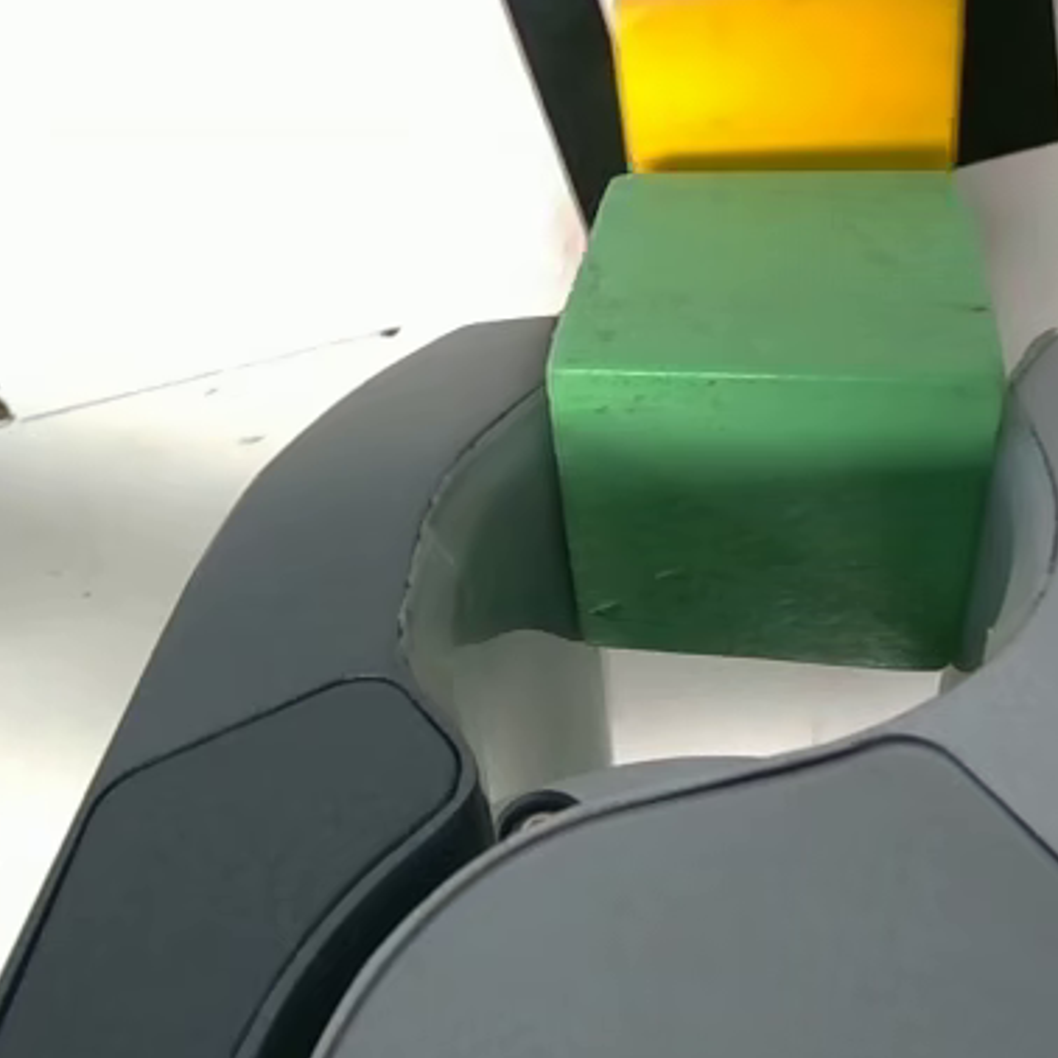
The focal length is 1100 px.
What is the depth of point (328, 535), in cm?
8.9
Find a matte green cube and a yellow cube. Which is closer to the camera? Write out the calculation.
Matte green cube: at (776, 368), depth ≈ 9.4 cm
Yellow cube: at (785, 37), depth ≈ 12.5 cm
Comparison: 9.4 < 12.5
Answer: matte green cube
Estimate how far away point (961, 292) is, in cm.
10.1
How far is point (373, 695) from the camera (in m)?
0.075
